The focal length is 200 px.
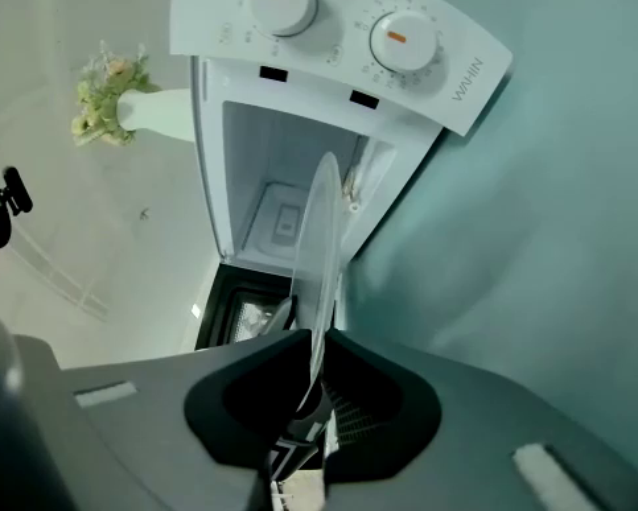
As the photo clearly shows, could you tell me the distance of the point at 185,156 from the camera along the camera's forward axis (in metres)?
3.238

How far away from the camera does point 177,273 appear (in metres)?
2.960

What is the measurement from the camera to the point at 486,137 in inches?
4.32

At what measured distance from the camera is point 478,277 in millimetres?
111

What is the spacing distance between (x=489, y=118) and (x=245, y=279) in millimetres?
404

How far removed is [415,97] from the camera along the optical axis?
0.103 m

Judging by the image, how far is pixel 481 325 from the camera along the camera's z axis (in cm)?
10.2

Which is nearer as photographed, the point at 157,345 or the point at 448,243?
the point at 448,243

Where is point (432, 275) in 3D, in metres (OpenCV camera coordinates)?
(0.098, 0.018, 0.160)

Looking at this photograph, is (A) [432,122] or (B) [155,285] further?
(B) [155,285]

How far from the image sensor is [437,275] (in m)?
0.154

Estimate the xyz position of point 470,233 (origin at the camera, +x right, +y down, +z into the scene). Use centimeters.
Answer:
(11.0, -1.4, 12.3)

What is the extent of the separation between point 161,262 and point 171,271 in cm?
22.9

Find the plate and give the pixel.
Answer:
(321, 247)

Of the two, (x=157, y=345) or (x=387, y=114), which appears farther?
(x=157, y=345)

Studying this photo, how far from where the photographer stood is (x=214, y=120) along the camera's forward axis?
6.18 inches

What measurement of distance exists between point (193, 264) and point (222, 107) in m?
3.655

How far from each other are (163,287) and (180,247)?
0.734 m
